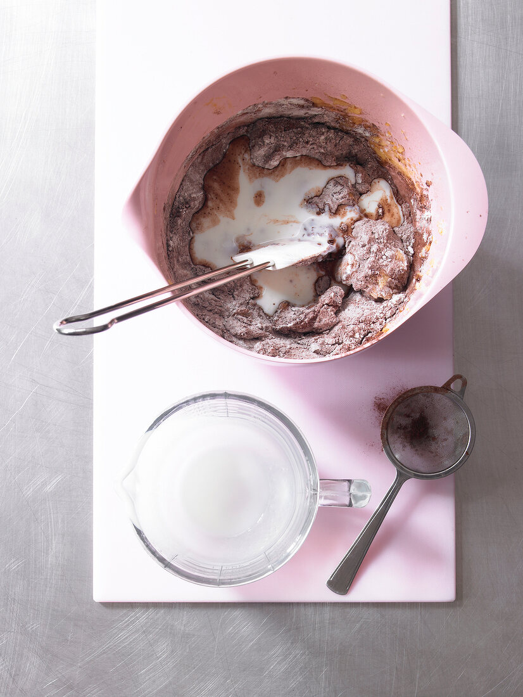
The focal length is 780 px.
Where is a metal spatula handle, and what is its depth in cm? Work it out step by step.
Pixel: (170, 288)
Endpoints: (55, 330), (270, 262)
Size in the image = √((270 - 55)² + (330 - 262)²) = 225 px
Physical size ≈ 16.4 cm
Distance from the camera = focal length × physical size / size in the image = 780 × 16.4 / 225 = 56.9 cm
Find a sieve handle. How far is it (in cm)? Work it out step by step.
Pixel: (363, 542)
Endpoints: (333, 592), (403, 474)
Size in the image = √((403 - 333)² + (592 - 474)²) = 137 px
Physical size ≈ 11.9 cm
Distance from the camera = focal length × physical size / size in the image = 780 × 11.9 / 137 = 67.8 cm
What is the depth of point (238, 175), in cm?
67.1
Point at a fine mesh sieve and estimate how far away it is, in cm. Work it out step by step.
Pixel: (414, 454)
Endpoints: (335, 592), (460, 375)
Size in the image = √((460 - 335)² + (592 - 375)²) = 250 px
Physical size ≈ 22.0 cm
Distance from the camera = focal length × physical size / size in the image = 780 × 22.0 / 250 = 68.6 cm
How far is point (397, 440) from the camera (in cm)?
68.2
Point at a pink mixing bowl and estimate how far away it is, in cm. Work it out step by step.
Pixel: (359, 108)
Endpoints: (167, 136), (485, 189)
Size in the image = √((485 - 167)² + (189 - 136)²) = 322 px
Physical size ≈ 25.0 cm
Distance from the camera = focal length × physical size / size in the image = 780 × 25.0 / 322 = 60.6 cm
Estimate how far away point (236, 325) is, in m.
0.645
